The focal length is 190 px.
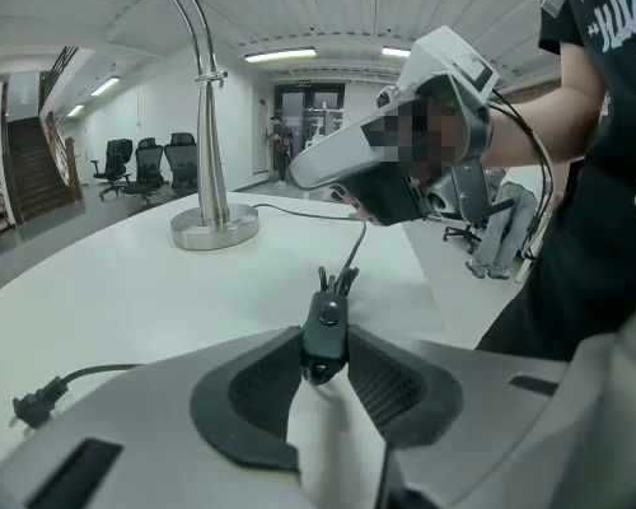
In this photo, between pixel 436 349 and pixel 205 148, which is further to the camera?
pixel 205 148

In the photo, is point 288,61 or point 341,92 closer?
point 288,61

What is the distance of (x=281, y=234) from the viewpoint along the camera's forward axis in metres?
0.325

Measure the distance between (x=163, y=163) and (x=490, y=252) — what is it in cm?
445.4

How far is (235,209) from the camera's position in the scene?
343mm

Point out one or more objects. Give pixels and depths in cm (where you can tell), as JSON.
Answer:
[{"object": "cord", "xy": [352, 252]}, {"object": "lamp", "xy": [214, 141], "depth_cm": 24.6}]

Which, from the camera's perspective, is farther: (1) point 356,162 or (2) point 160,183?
(2) point 160,183

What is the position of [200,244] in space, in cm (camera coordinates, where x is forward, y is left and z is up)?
(25.3, 17.0, 1.1)

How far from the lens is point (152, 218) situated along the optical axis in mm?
356

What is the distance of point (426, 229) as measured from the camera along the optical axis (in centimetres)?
248.2

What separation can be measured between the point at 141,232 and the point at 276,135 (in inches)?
186.73

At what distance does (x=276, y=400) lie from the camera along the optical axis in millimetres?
90

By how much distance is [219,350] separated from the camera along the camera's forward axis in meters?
0.080

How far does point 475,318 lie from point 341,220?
1472mm

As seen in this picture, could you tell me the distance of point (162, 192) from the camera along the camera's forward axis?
97.12 inches

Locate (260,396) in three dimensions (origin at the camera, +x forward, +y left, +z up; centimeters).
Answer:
(7.8, 2.7, -6.6)

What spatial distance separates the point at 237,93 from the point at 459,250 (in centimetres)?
438.4

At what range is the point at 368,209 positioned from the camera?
0.544ft
